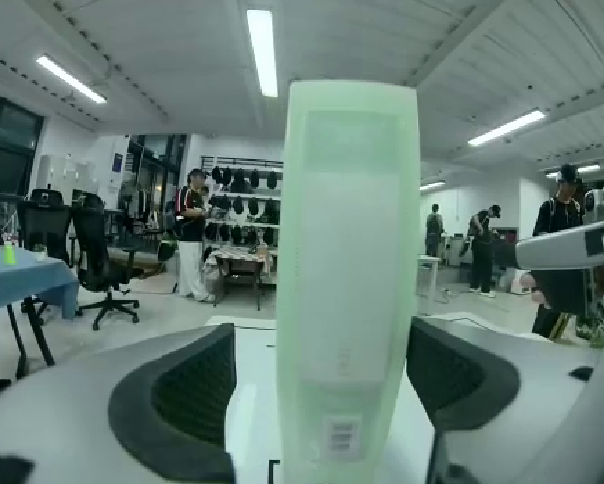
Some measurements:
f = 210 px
How much farther into the scene does the point at (178, 106) lie than the point at (171, 90)?
Around 0.5 m deeper.

I'd like the distance from the camera to the point at (274, 104).
It's about 2.9 m away.

depth check: the point at (403, 404) vs the point at (238, 311), which is farther
the point at (238, 311)

Please compute the straight-line distance between the point at (274, 104) and the point at (403, 404).
Roughly 3.6 m.

